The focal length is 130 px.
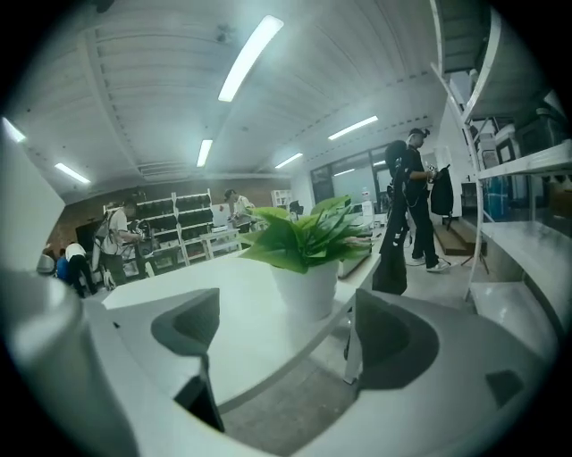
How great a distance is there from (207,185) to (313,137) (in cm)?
346.1

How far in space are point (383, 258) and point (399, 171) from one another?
1.252 ft

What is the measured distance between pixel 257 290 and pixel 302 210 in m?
3.09

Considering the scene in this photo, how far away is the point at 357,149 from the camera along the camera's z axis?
3531 millimetres

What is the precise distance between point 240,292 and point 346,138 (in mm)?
4568

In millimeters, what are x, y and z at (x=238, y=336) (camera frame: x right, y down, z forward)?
(-68, 159, 158)

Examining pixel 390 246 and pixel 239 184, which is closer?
pixel 390 246

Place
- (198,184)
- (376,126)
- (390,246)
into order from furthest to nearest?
(198,184) > (376,126) > (390,246)

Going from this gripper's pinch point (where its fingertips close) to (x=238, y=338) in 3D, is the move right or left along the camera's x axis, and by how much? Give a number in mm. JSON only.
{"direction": "left", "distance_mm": 59}

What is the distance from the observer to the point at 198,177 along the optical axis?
365.2 centimetres

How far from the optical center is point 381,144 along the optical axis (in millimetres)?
3002

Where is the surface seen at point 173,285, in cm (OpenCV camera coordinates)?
(-35.8, 18.9, 34.1)

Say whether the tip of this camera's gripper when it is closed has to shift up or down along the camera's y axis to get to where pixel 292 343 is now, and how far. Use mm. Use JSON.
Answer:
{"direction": "down", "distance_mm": 95}

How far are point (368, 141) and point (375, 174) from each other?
104.8 centimetres

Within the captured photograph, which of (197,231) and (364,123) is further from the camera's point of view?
(197,231)

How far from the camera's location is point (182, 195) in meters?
3.40

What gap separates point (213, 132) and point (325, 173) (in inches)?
138.45

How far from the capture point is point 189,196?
3187 mm

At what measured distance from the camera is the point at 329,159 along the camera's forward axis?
13.686 feet

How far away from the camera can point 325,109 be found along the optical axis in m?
2.11

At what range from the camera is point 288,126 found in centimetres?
261.4

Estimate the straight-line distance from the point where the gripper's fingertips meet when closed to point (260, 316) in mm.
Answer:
137

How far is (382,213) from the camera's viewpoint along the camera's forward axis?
3437 millimetres

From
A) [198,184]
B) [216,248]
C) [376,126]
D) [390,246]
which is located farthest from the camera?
[198,184]

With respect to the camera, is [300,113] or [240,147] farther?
[240,147]

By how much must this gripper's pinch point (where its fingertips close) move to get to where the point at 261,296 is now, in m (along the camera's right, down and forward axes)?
(-0.042, 0.091, 0.149)

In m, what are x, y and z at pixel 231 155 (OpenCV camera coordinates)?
(-1.533, -2.044, 3.484)
